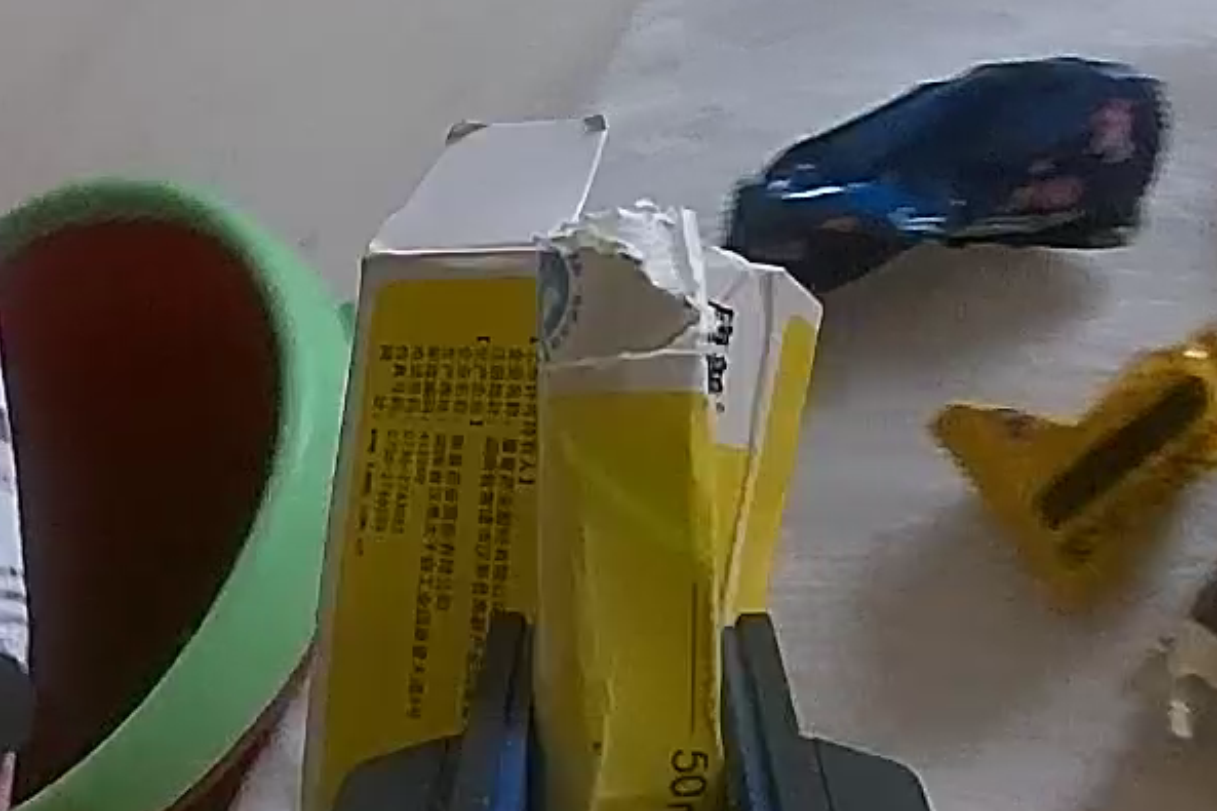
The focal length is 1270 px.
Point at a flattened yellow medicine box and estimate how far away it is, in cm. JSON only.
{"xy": [600, 528], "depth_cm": 10.1}
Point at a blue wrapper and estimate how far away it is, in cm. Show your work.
Position in the image: (949, 179)
Opposite edges: (929, 83), (956, 247)
Span in the image = √((956 − 929)² + (247 − 83)²) = 166 px
Actual span ≈ 4.2 cm
Depth = focal length × actual span / span in the image = 1270 × 4.2 / 166 = 32.1 cm
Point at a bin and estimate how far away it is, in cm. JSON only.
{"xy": [292, 446], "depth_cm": 32.0}
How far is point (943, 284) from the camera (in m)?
0.325
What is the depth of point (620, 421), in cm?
10.2
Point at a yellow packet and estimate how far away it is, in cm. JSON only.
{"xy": [1103, 456], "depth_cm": 25.2}
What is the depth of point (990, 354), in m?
0.310
